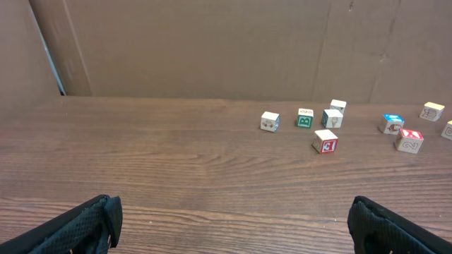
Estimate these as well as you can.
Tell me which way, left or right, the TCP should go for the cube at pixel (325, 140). right
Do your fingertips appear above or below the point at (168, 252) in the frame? above
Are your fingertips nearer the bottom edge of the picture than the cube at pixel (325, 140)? yes
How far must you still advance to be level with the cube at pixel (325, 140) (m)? 0.275 meters
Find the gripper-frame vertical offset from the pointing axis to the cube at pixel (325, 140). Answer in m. 0.121 meters down
